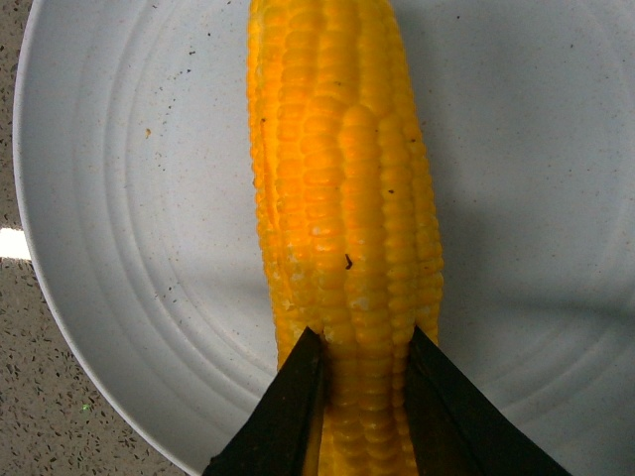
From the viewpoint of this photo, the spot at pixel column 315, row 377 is 3.1 in away.
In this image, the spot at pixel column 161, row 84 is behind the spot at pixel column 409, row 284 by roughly 1.7 in.
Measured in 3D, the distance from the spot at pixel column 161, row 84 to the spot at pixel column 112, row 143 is 1.0 in.
